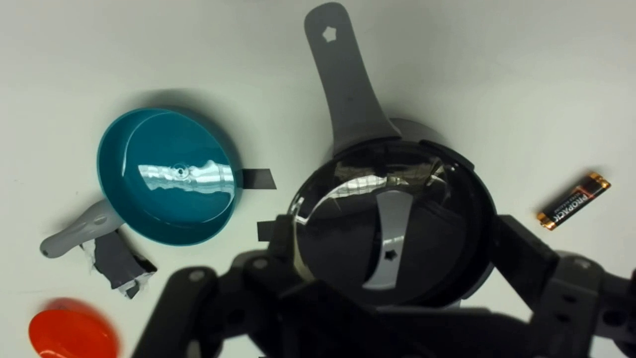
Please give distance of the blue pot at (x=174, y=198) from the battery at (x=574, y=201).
31.0 centimeters

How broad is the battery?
1.8 centimeters

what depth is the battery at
25.6 centimeters

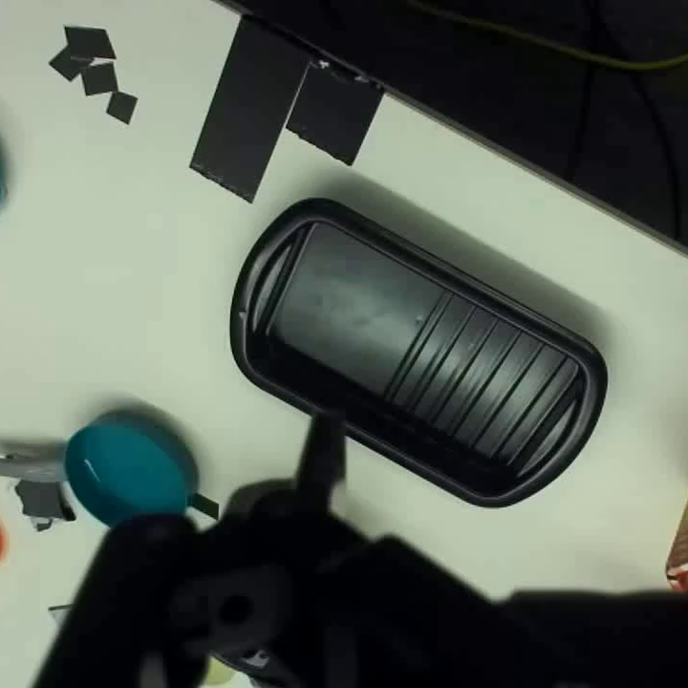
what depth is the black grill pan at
49.5 centimeters

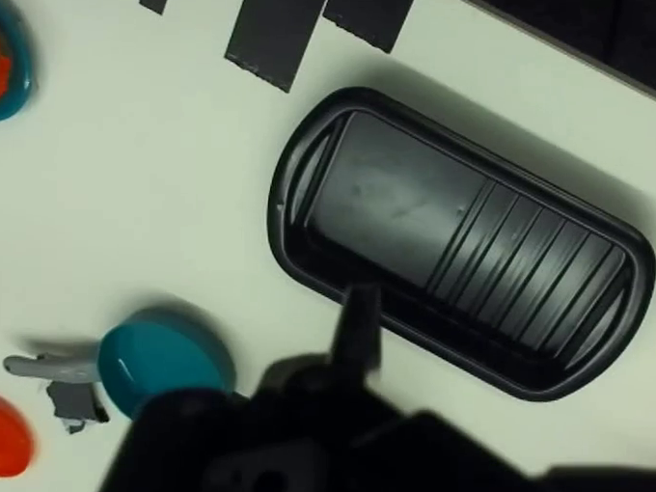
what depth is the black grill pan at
48.6 centimeters

